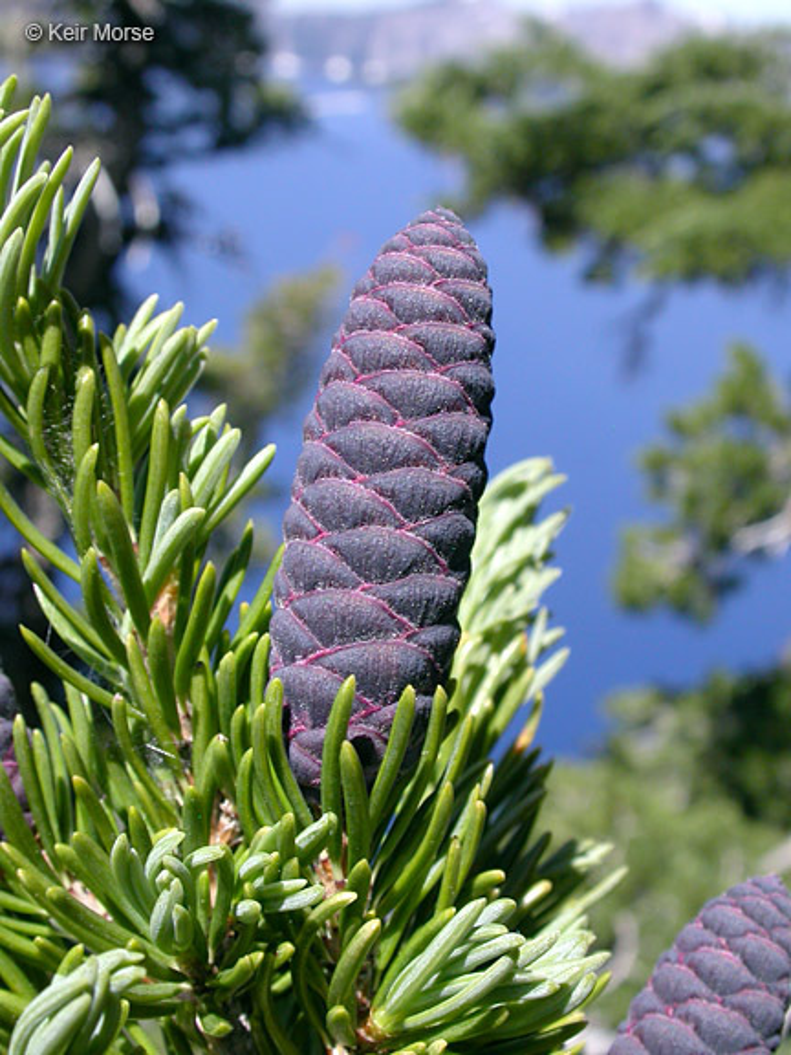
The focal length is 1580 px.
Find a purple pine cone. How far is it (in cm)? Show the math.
Location: (387, 495)
Opposite edges: (315, 781), (442, 209)
Size in pixels = sqrt((442 - 315)^2 + (781 - 209)^2) = 586 px
Actual size: about 5.0 cm
Depth = focal length * actual size / size in pixels = 1580 * 5.0 / 586 = 13.5 cm
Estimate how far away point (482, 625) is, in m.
0.15
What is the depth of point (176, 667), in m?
0.14
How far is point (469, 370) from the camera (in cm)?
13.5
